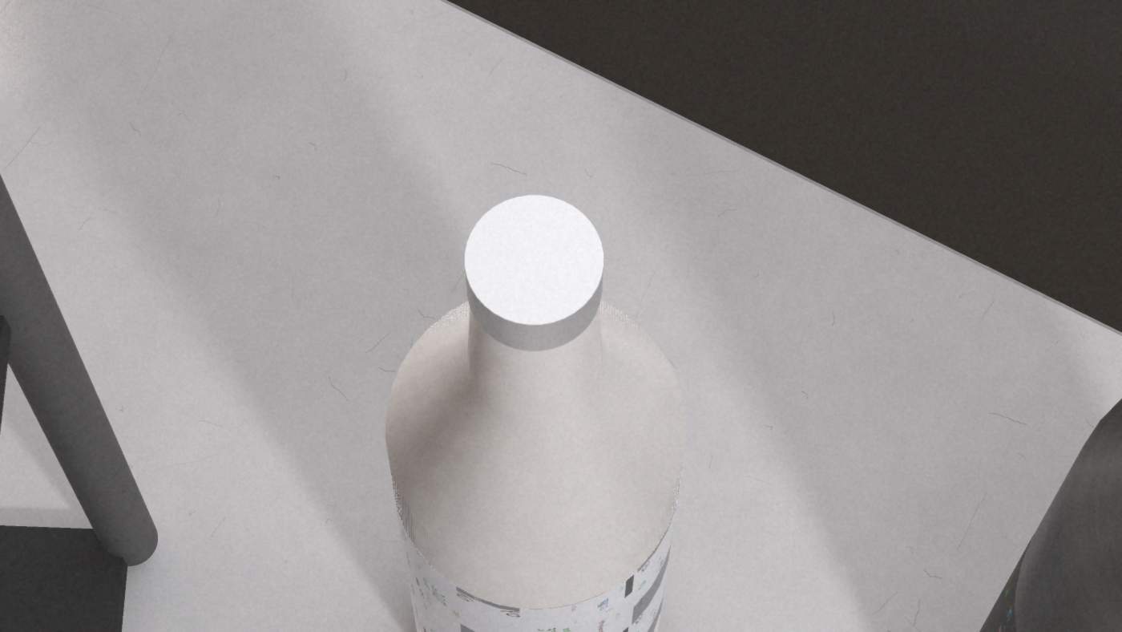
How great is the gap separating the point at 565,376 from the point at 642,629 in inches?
7.66

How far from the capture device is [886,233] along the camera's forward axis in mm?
965

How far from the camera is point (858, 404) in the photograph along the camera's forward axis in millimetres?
944

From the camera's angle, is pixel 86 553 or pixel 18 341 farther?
pixel 86 553

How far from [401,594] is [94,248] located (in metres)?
0.155

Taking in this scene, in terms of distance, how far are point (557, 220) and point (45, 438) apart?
13.58 inches

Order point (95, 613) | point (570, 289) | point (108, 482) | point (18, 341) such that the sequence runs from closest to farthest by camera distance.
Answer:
point (570, 289) < point (18, 341) < point (108, 482) < point (95, 613)

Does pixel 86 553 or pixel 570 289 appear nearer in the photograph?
pixel 570 289

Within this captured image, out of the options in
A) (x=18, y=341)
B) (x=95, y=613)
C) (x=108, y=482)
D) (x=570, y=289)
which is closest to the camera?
(x=570, y=289)

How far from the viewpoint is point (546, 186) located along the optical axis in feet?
3.182

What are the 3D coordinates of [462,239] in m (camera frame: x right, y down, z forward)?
(-0.032, -0.025, 0.963)

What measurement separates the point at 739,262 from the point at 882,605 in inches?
4.80

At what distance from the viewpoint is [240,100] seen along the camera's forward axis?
980 millimetres

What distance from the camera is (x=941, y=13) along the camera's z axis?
137.8 centimetres

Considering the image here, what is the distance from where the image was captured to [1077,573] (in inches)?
26.88

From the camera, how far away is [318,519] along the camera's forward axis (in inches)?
36.61

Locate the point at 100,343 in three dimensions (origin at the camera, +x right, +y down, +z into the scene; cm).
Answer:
(-14.8, 0.9, 95.0)

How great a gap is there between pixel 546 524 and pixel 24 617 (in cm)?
25.2

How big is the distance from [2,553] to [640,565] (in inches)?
9.54

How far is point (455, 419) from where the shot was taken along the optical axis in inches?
27.82

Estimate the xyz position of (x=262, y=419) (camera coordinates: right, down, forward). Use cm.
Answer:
(-9.5, 3.3, 94.1)

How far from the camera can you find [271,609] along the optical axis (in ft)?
3.018
